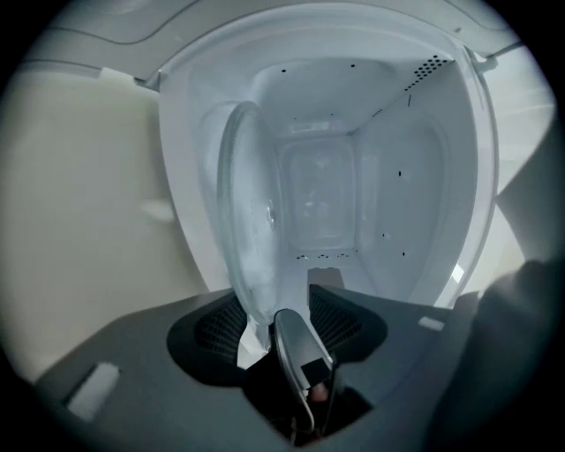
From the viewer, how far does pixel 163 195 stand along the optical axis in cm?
8.6

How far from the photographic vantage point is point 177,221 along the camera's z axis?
99mm

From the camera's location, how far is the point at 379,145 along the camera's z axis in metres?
0.163

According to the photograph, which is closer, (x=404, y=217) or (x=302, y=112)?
(x=404, y=217)

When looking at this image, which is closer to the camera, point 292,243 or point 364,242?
point 364,242

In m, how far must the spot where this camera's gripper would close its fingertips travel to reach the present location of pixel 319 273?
0.198

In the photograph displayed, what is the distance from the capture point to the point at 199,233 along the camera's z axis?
3.21 inches

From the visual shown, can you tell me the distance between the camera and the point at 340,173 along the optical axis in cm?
27.6

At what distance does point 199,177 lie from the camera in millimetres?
70

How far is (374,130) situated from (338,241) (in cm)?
26.4

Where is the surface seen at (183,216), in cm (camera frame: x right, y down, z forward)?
(-6.6, -0.5, 7.9)

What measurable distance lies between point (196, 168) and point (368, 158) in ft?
0.885

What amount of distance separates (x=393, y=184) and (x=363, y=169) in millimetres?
88

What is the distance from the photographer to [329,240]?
1.124ft

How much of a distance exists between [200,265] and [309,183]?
0.277 meters

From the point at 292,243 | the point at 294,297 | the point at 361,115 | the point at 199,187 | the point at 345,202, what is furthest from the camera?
the point at 292,243

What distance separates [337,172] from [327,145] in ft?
0.214

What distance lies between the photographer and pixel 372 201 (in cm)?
23.3

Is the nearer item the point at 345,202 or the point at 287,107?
the point at 287,107

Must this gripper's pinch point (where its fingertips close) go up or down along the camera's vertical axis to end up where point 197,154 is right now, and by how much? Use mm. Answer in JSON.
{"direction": "up", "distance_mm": 95}

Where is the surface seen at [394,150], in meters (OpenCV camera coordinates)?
(0.155, -0.100, 0.136)

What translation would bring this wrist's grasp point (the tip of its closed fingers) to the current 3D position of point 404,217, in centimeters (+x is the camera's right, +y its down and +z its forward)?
(16.6, -6.2, 3.8)

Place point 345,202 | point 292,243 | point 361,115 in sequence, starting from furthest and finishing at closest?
point 292,243, point 345,202, point 361,115

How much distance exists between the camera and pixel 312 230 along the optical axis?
0.345m

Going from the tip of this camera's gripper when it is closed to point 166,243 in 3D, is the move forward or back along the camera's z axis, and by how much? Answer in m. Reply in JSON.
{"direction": "back", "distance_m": 0.022}

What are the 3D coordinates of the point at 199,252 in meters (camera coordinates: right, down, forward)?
(-0.059, 0.021, 0.087)

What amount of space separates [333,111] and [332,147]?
0.099 m
